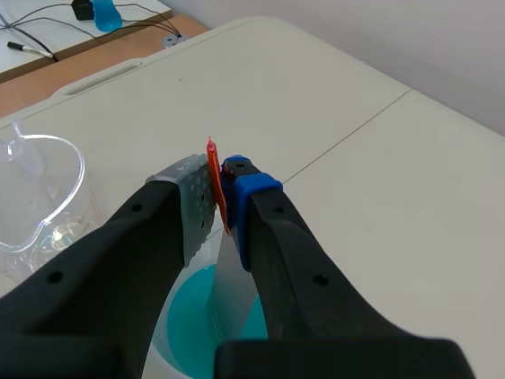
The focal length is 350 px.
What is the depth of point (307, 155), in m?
0.353
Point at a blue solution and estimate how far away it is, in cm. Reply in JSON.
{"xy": [108, 19], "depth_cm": 91.2}
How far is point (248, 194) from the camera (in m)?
0.103
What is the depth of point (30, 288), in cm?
6.0
